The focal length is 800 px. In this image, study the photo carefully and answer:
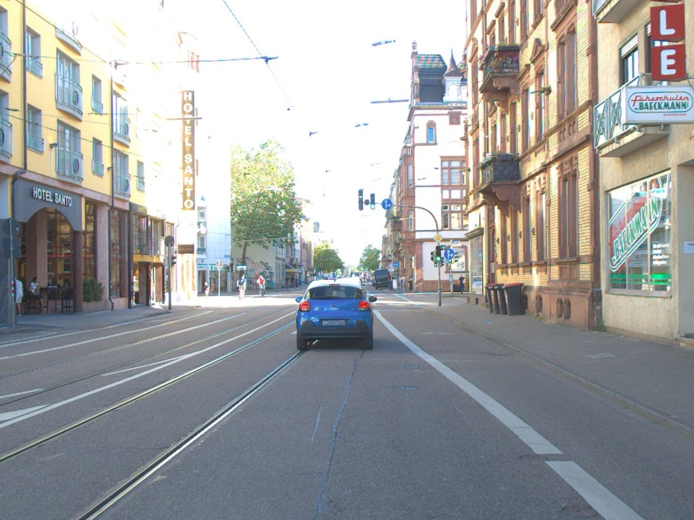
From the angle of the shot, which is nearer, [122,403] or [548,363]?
[122,403]

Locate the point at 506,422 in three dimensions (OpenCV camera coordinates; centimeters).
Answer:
(172, 167, 854)

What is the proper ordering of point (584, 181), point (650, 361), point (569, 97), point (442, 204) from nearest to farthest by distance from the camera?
point (650, 361), point (584, 181), point (569, 97), point (442, 204)

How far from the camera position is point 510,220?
31125 mm

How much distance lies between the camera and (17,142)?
1116 inches

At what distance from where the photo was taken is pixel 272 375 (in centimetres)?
1316

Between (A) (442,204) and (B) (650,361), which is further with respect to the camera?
(A) (442,204)

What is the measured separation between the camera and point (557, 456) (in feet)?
22.6

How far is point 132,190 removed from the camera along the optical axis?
1653 inches

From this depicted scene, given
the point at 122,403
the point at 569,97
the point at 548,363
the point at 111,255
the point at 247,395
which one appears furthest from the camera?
the point at 111,255

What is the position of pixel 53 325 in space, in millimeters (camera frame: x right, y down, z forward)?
(-10713, 2291, 29334)

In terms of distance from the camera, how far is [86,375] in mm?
13677

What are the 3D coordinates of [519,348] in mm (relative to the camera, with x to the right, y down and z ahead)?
(3625, 1780, 16736)

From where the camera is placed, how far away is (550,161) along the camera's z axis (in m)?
23.4

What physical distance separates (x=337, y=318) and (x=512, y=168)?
14.5 m

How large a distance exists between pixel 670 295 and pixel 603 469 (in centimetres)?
953

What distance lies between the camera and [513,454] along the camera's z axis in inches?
277

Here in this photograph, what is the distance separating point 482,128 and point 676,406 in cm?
2937

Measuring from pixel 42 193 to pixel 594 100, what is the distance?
20884 millimetres

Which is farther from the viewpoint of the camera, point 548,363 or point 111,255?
point 111,255

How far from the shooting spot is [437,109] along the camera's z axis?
76.2 metres

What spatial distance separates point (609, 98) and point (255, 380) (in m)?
9.76

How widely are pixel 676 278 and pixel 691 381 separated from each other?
15.1 ft
